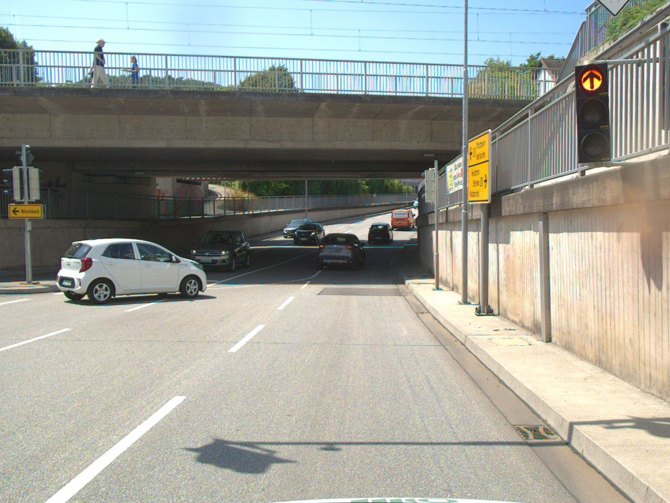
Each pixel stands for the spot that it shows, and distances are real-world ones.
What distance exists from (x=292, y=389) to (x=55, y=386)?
2564mm

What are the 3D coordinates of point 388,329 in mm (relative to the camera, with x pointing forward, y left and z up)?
(12421, -989, -1361)

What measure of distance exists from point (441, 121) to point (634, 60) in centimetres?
2235

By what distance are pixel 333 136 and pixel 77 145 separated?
9.93 m

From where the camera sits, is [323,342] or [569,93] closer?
[569,93]

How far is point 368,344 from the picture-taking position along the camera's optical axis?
34.4 ft

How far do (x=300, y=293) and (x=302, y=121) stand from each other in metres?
9.97

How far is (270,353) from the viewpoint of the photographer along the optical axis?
31.8 ft

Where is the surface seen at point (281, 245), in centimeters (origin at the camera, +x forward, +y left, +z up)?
(4910, 384, 44)

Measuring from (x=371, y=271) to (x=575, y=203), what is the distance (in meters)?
21.8

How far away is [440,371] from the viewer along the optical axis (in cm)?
831

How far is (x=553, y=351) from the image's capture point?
8.70 metres

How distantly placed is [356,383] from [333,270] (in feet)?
73.7

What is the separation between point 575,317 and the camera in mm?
8538

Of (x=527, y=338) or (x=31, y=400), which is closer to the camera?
(x=31, y=400)

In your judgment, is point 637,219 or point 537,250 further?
point 537,250

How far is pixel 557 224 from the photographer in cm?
913

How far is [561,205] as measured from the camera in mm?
8473

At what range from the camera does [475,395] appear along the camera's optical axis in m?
6.99

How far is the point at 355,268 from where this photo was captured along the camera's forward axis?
29651 mm

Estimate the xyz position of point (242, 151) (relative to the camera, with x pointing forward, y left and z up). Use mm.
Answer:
(28932, 3922, 4029)

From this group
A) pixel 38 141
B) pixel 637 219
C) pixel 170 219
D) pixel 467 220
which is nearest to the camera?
pixel 637 219

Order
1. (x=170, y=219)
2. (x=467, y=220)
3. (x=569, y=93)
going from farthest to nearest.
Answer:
(x=170, y=219) > (x=467, y=220) > (x=569, y=93)
